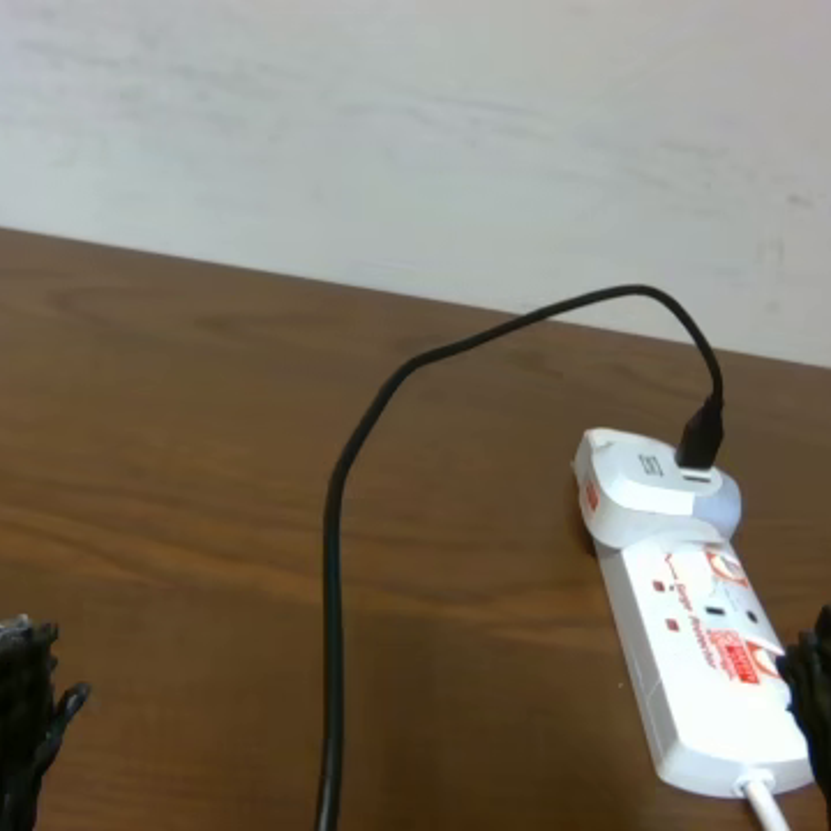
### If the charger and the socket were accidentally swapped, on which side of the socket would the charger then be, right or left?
right

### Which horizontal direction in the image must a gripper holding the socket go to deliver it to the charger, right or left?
left

